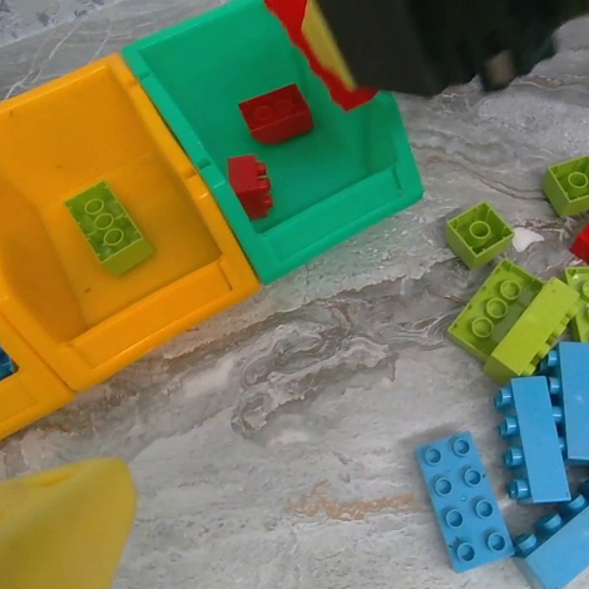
With the camera's rightward direction counted as positive, is the sideways correction the gripper needs to line up with the blue lego at (469, 516) positive or negative?
A. negative B. positive
-> B
Which way, left or right, should the robot turn its wrist to bring the orange bin at (79, 132) to the middle of the picture?
A. left B. right
-> A
In a left-right flipped copy of this picture, which side would the blue lego at (469, 516) be on relative to the blue brick at (569, 539), right or left?
A. left B. right
-> B
For the shortest reach from an image edge to the orange bin at (79, 132), should the arm enter from the left or right edge?
A. left B. right
-> A
